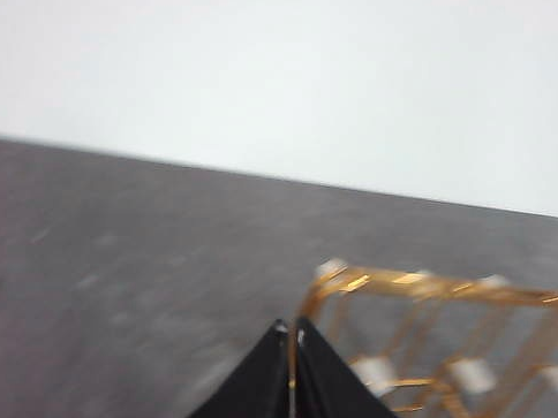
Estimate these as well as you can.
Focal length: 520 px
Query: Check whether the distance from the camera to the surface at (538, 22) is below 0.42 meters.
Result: no
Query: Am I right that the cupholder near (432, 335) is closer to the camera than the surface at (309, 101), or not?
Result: yes
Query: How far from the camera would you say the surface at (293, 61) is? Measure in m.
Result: It's roughly 0.74 meters from the lens.
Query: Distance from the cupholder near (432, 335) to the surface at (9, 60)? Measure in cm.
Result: About 61 centimeters apart.
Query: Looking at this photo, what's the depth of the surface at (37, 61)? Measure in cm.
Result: 66 centimeters, roughly.
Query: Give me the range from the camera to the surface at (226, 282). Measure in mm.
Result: I'd say 596 millimeters.
